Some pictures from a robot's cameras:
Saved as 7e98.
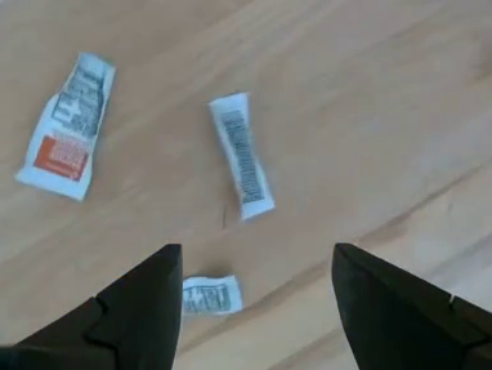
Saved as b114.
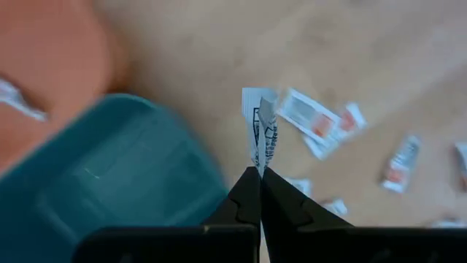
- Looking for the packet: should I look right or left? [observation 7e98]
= left
